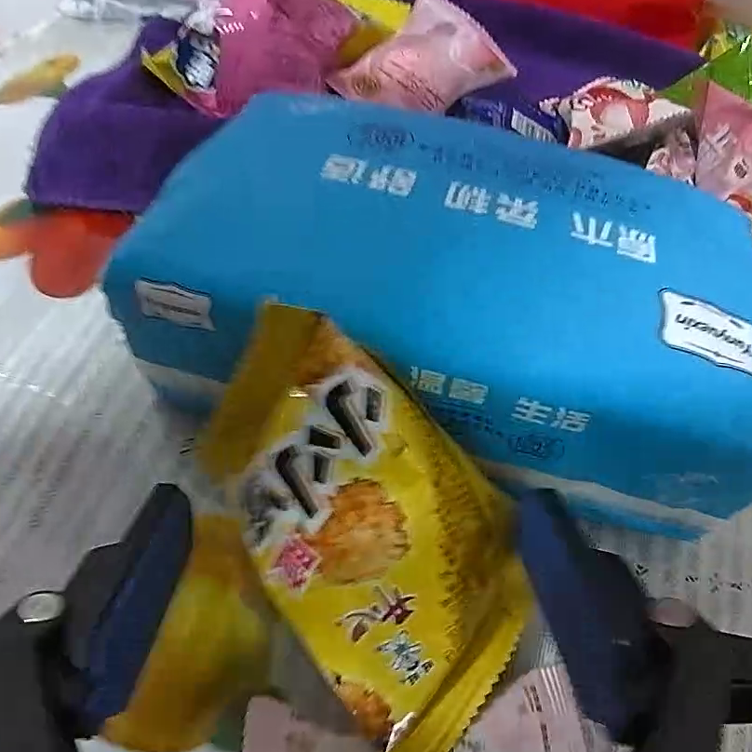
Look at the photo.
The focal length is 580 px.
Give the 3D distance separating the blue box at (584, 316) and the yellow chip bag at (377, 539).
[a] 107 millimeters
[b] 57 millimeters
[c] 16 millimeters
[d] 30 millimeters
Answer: [b] 57 millimeters
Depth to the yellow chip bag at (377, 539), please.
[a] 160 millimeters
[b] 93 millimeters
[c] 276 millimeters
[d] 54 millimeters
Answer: [b] 93 millimeters
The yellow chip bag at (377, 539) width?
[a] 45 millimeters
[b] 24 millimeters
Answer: [a] 45 millimeters
